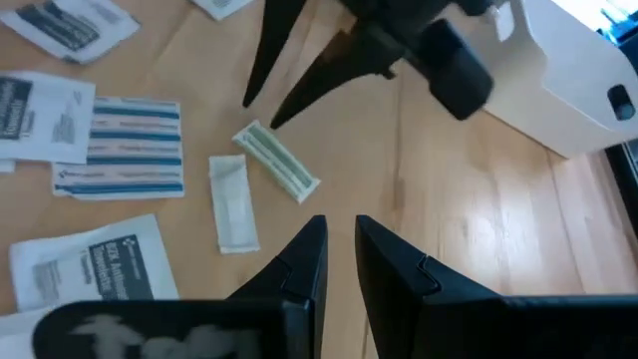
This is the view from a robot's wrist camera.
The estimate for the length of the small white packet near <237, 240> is 2 inches.
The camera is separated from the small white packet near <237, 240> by 7 inches.
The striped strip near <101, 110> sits 7 inches from the camera.
